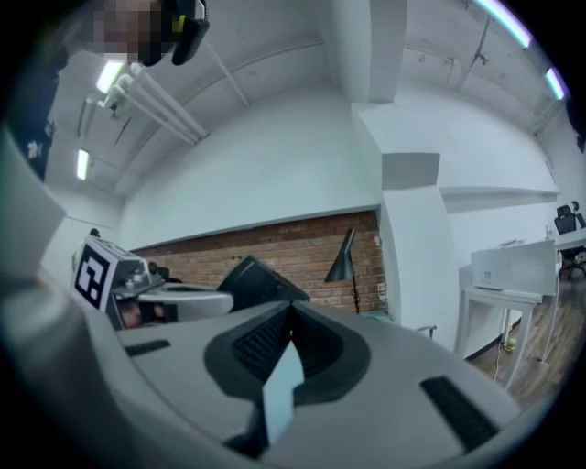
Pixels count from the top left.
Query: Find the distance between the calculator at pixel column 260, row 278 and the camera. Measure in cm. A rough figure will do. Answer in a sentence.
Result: Measured from the camera, the calculator at pixel column 260, row 278 is 16 cm away.
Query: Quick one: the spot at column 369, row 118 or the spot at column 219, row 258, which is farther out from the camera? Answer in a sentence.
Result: Of the pair the spot at column 219, row 258 and the spot at column 369, row 118, the one farther out is the spot at column 219, row 258.
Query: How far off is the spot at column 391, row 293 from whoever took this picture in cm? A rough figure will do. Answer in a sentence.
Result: The spot at column 391, row 293 has a depth from the camera of 68 cm.
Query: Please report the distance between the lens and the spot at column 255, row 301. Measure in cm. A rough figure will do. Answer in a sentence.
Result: The distance between the camera and the spot at column 255, row 301 comes out to 15 cm.
